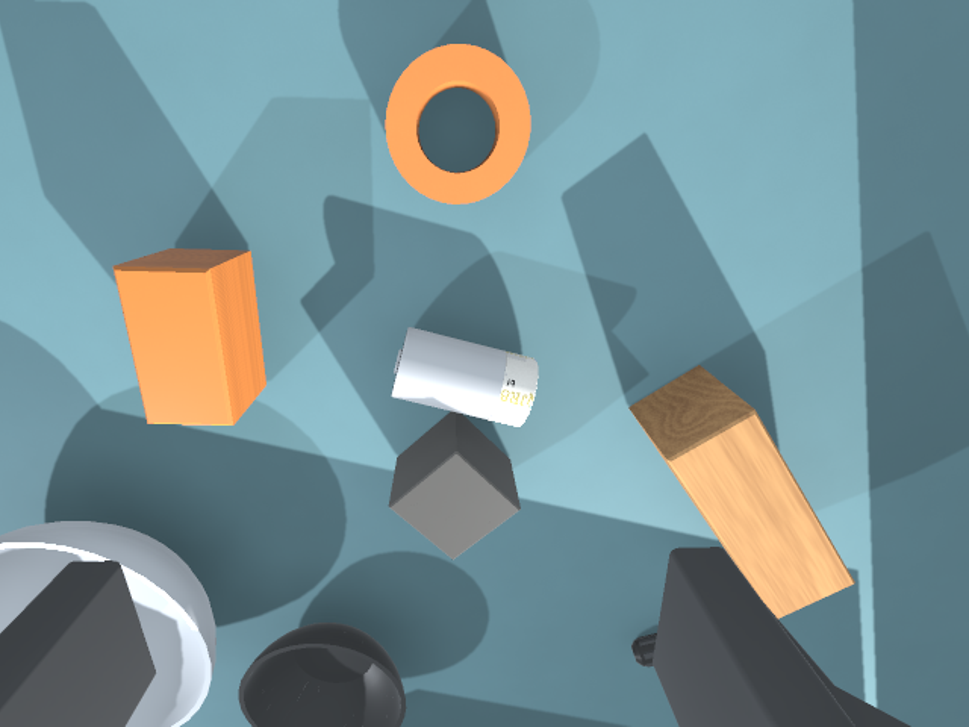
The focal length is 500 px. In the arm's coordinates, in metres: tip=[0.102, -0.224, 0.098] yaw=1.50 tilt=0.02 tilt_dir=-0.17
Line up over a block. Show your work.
Block: pixel (454, 485)
Spot straight below the gripper: (431, 316)
Error right in the image ≈ 0.009 m
Error up in the image ≈ -0.066 m
Image right, in the arm's axes = (cos(yaw), sin(yaw)) = (cos(1.50), sin(1.50)) = (0.071, 0.997)
Image up, in the arm's axes = (-sin(yaw), cos(yaw)) = (-0.997, 0.071)
Move = error right · image right + error up · image up = 0.009 · (0.071, 0.997) + (-0.066) · (-0.997, 0.071) = (0.066, 0.004) m
Goal = tip + move = (0.102, -0.224) + (0.066, 0.004) = (0.168, -0.220) m
Length of the move = √(0.066² + 0.004²) = 0.066 m
Lined up before moving (within 0.02 m)? 0.066 ≥ 0.02, so no
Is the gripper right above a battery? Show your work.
Battery: pixel (465, 377)
Spot straight below the gripper: (431, 316)
Error right in the image ≈ 0.015 m
Error up in the image ≈ -0.018 m
Image right, in the arm's axes = (cos(yaw), sin(yaw)) = (cos(1.50), sin(1.50)) = (0.071, 0.997)
Image up, in the arm's axes = (-sin(yaw), cos(yaw)) = (-0.997, 0.071)
Move = error right · image right + error up · image up = 0.015 · (0.071, 0.997) + (-0.018) · (-0.997, 0.071) = (0.019, 0.014) m
Goal = tip + move = (0.102, -0.224) + (0.019, 0.014) = (0.121, -0.210) m
Length of the move = √(0.019² + 0.014²) = 0.024 m
Lined up (within 0.02 m)? 0.024 ≥ 0.02, so no
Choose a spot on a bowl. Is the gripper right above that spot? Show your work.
Bowl: pixel (323, 680)
Spot straight below the gripper: (431, 316)
Error right in the image ≈ -0.081 m
Error up in the image ≈ -0.242 m
Image right, in the arm's axes = (cos(yaw), sin(yaw)) = (cos(1.50), sin(1.50)) = (0.071, 0.997)
Image up, in the arm's axes = (-sin(yaw), cos(yaw)) = (-0.997, 0.071)
Move = error right · image right + error up · image up = -0.081 · (0.071, 0.997) + (-0.242) · (-0.997, 0.071) = (0.236, -0.098) m
Goal = tip + move = (0.102, -0.224) + (0.236, -0.098) = (0.338, -0.322) m
Length of the move = √(0.236² + (-0.098)²) = 0.256 m
Lined up (within 0.02 m)? 0.256 ≥ 0.02, so no
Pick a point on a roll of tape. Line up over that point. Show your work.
Roll of tape: pixel (468, 76)
Spot straight below the gripper: (431, 316)
Error right in the image ≈ 0.018 m
Error up in the image ≈ 0.098 m
Image right, in the arm's axes = (cos(yaw), sin(yaw)) = (cos(1.50), sin(1.50)) = (0.071, 0.997)
Image up, in the arm's axes = (-sin(yaw), cos(yaw)) = (-0.997, 0.071)
Move = error right · image right + error up · image up = 0.018 · (0.071, 0.997) + 0.098 · (-0.997, 0.071) = (-0.096, 0.025) m
Goal = tip + move = (0.102, -0.224) + (-0.096, 0.025) = (0.006, -0.199) m
Length of the move = √((-0.096)² + 0.025²) = 0.099 m
Lined up before moving (within 0.02 m)? 0.099 ≥ 0.02, so no
